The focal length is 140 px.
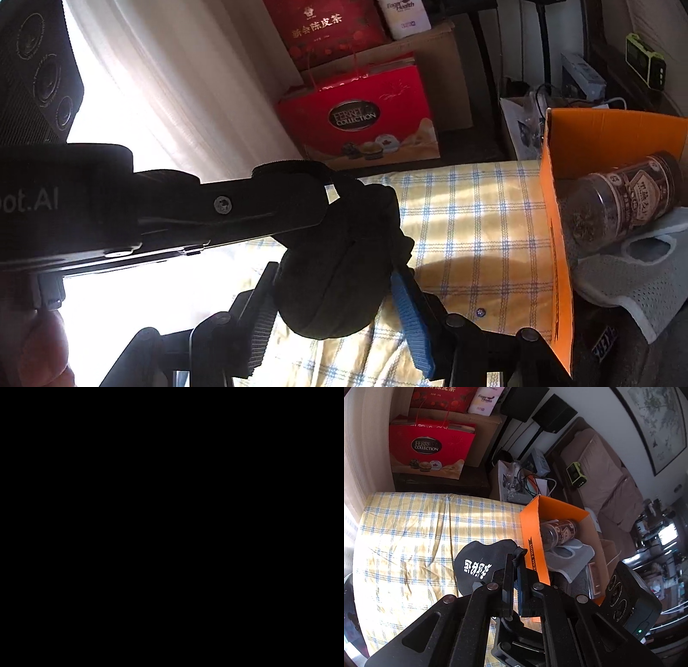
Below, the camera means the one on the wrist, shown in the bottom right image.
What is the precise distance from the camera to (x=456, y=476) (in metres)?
0.53

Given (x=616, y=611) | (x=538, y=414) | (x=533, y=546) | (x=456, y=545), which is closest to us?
(x=616, y=611)

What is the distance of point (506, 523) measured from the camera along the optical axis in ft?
1.19

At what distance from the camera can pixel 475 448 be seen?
528 mm

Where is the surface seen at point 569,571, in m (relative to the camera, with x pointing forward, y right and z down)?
(0.280, 0.116, 0.097)

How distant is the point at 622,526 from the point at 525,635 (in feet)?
6.51

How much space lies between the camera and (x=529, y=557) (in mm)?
317

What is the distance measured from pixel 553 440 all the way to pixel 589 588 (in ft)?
3.29

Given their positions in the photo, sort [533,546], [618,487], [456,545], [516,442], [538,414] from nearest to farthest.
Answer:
[456,545] → [533,546] → [538,414] → [516,442] → [618,487]

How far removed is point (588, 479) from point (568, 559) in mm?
746

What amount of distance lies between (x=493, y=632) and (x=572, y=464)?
87.0 cm

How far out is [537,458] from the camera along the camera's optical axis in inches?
35.29

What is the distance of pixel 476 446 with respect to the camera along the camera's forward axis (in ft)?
1.71

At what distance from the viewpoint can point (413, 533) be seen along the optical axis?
23.2 centimetres

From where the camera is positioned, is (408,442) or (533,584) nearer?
(533,584)

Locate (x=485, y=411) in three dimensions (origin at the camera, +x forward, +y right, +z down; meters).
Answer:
(0.412, -0.121, -0.457)

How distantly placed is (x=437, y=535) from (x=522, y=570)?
0.23 m

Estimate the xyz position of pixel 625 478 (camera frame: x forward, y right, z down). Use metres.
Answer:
(1.011, 1.079, -0.467)

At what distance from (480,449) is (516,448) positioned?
461 mm

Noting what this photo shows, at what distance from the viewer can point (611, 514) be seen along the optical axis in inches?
50.14

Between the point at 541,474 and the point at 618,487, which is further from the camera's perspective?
the point at 618,487

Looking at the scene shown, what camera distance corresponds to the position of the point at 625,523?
1453 mm

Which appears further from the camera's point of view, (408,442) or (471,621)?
(408,442)
